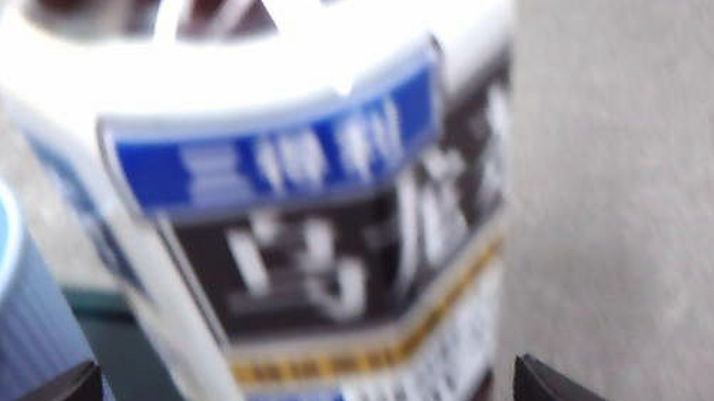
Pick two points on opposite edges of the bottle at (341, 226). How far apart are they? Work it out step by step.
Real size ≈ 5.5 cm
Endpoints: (85, 226), (502, 226)
Size in the image = 502 − 85 = 417 px
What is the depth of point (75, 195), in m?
0.070
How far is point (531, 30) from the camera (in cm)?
35.0
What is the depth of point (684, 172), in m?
0.263
